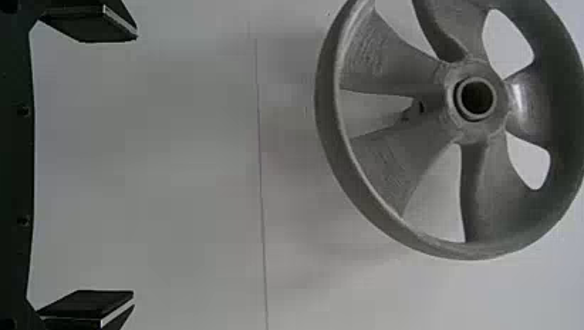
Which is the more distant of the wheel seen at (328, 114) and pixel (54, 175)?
pixel (54, 175)
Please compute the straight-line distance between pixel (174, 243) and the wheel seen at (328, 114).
Straight line: 236 millimetres.
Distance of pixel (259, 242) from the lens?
361 millimetres or so.
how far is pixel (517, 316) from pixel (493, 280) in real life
approx 55 millimetres
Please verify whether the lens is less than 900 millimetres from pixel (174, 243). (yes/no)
yes
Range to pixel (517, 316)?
Around 387 millimetres.
